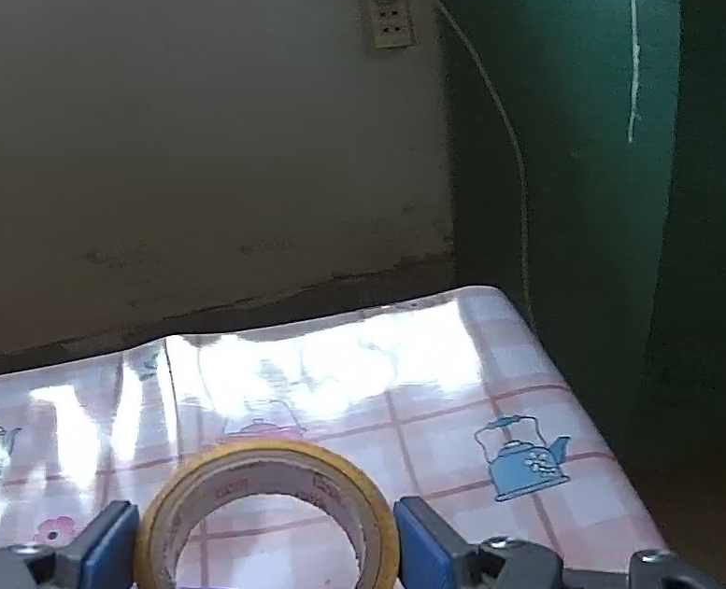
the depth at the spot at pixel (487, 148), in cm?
Roughly 101.1 cm.
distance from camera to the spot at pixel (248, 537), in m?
Roughly 0.380 m.
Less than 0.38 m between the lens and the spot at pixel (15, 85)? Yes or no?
No.
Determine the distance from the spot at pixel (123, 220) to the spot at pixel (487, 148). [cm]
Roughly 58.6 cm.
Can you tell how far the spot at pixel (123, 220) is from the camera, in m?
Roughly 1.082 m.
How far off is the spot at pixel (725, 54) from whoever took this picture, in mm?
Roughly 528 mm.
